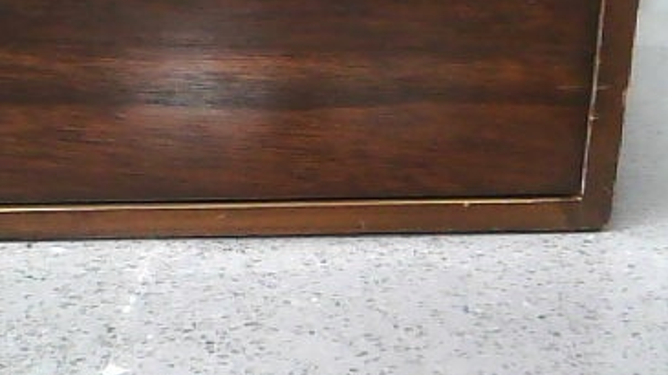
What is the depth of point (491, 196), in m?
0.34
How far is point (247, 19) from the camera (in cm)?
31.7
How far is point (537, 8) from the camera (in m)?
0.32
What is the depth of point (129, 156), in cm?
33.4
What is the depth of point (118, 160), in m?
0.33
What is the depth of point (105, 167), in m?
0.34
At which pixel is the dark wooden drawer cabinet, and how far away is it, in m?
(440, 26), 0.319 m
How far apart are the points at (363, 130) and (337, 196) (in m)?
0.03
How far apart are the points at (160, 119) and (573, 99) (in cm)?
15.2
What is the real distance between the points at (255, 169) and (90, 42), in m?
0.07
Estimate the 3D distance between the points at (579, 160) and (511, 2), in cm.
6.4
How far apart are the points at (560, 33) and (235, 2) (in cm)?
11.6
